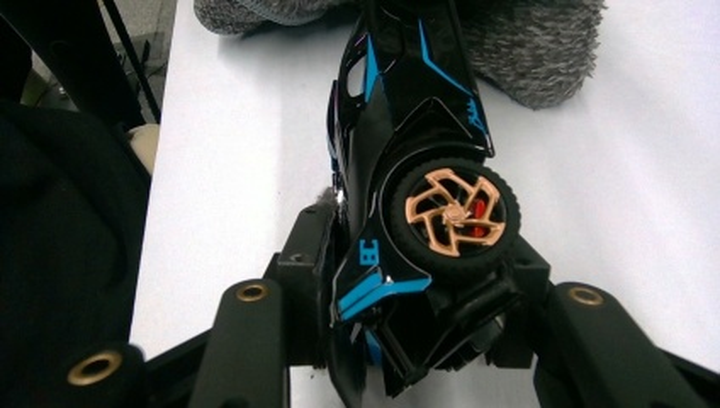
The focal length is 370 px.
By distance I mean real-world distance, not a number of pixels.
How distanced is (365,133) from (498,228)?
0.111ft

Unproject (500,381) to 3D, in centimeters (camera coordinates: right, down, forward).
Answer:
(4.1, 5.1, 10.6)

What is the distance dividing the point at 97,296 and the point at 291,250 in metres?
0.179

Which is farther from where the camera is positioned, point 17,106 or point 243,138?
point 17,106

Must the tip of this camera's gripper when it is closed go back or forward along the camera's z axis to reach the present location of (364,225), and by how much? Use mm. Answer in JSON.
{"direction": "back", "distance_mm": 41}

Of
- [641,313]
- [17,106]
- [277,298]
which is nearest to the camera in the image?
[277,298]

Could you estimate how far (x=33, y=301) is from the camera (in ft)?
0.614

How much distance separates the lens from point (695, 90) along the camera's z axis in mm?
152

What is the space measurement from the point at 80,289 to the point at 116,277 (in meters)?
0.017

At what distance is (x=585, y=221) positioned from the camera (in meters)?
0.128

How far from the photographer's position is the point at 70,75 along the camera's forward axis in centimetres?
36.2

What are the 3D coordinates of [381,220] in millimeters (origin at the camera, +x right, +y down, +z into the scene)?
(4, 3, 69)

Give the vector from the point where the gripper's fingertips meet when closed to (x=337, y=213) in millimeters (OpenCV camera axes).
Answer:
(-14, -4, -21)

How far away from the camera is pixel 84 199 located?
22.4 cm

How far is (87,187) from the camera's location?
234 mm

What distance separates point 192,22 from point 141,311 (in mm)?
154

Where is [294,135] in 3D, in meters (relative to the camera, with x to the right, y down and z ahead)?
(-0.027, -0.029, 0.156)

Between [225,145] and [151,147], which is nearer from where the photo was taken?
[225,145]

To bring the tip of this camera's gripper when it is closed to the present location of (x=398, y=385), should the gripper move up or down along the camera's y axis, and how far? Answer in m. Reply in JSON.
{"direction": "down", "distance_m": 0.030}

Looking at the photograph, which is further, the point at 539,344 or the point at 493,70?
the point at 493,70

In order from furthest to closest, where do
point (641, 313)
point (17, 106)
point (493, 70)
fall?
point (17, 106)
point (493, 70)
point (641, 313)

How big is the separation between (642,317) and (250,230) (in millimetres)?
131

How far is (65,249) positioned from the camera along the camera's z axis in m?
0.203

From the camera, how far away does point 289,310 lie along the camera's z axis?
0.067m

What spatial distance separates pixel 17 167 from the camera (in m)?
0.212

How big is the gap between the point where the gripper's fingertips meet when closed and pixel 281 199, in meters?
0.049

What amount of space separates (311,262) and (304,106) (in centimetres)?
10.7
